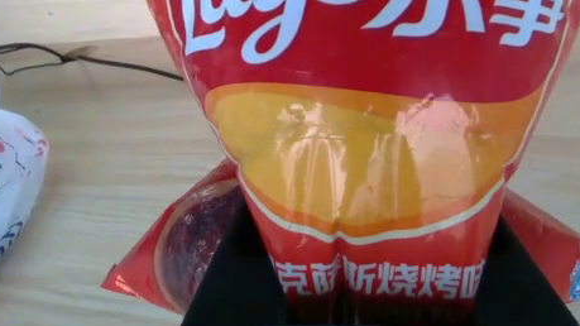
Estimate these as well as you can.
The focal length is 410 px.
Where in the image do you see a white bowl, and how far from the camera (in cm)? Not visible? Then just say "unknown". unknown
Locate a chip bag with one point. Not visible? Then just say "unknown". <364, 109>
Work out which of point <151, 253> and point <84, 138> is closer to the camera. point <151, 253>
